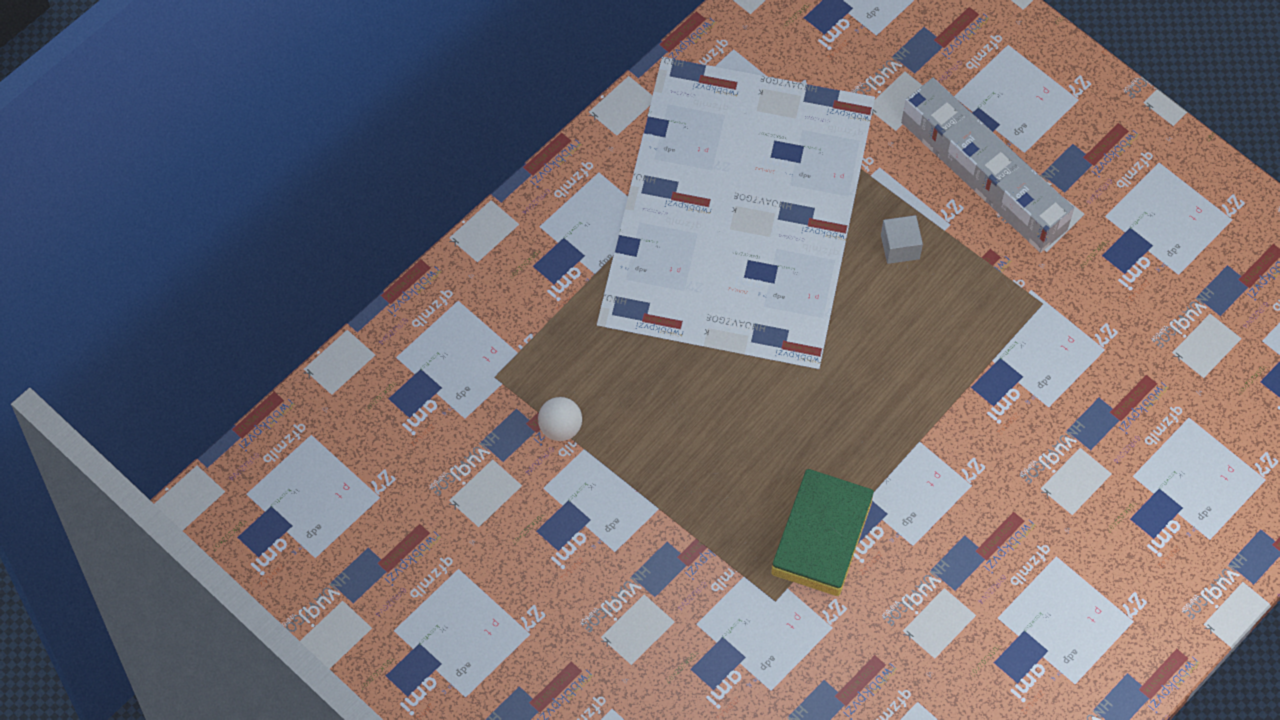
Q: Depth of the sponge at pixel (822, 532) from the viewer?
[A] 5.55m
[B] 11.64m
[C] 24.44m
[D] 2.64m
A: D
Q: What's the straight distance from the surface at (665, 216) over to the surface at (822, 487)?
[A] 0.32m
[B] 0.08m
[C] 0.16m
[D] 0.04m
A: A
Q: Work out how far the sponge at pixel (822, 532) is from the ball at pixel (560, 419).
[A] 0.26m
[B] 0.17m
[C] 0.11m
A: A
Q: How far apart, point to point, are the surface at (1249, 538) and the block at pixel (901, 239)?
[A] 0.28m
[B] 0.42m
A: B
Q: Can you measure the surface at (1176, 150) to the surface at (809, 556)?
[A] 0.82m
[B] 0.56m
A: B
Q: Need depth of the block at pixel (901, 239) from the camera.
[A] 1.37m
[B] 2.76m
A: B
Q: how far away is the ball at pixel (560, 419) from the camera in this shot
[A] 3.89m
[B] 2.67m
[C] 5.67m
A: B
Q: What's the depth of the surface at (1176, 150) in this frame?
[A] 2.85m
[B] 5.89m
A: A
